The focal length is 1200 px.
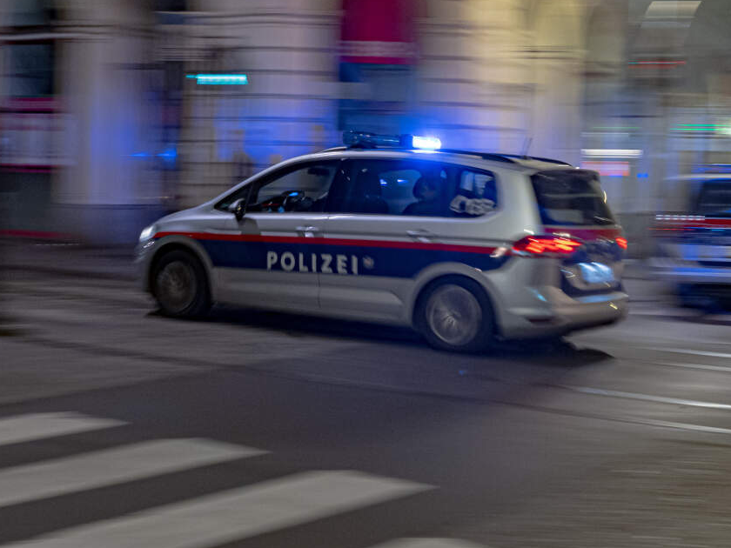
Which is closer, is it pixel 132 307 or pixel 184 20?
pixel 132 307

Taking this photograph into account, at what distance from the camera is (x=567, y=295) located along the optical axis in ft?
31.2

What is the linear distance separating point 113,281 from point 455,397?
8154 millimetres

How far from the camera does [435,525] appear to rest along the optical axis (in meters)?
5.17

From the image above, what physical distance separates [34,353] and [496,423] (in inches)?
158

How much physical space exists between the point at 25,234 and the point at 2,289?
8.72 metres

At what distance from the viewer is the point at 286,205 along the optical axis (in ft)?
35.7

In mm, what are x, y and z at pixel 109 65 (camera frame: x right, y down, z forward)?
(-4630, -3776, 22057)

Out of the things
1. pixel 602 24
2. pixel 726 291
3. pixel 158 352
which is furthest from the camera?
pixel 602 24

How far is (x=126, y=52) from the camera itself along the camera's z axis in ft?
72.7

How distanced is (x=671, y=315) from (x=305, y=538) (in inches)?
363

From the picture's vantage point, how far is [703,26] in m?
29.8

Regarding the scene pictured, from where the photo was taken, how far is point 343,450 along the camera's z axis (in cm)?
654

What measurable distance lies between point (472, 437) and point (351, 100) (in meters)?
14.9

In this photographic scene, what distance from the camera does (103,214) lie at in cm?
2190

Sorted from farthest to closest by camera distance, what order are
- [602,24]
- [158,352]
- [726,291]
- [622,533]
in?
1. [602,24]
2. [726,291]
3. [158,352]
4. [622,533]

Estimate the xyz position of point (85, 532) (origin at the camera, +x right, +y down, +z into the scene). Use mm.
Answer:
(-1142, 1060, 4987)

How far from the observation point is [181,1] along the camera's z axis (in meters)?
22.1

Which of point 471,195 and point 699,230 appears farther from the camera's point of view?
point 699,230

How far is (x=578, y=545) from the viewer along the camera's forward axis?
4.87m

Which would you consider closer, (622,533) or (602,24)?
(622,533)

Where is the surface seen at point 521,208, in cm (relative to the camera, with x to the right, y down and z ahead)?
(124, -52, 945)

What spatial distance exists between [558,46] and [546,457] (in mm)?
19513
